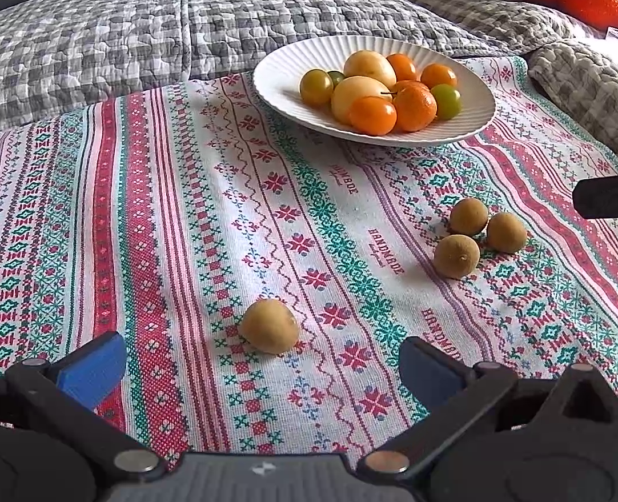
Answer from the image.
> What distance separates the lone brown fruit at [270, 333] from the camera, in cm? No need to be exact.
19
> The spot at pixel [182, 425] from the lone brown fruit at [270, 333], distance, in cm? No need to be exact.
6
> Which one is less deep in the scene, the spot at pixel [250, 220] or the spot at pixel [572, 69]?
spot at pixel [250, 220]
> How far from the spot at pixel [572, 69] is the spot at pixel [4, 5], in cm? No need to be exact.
101
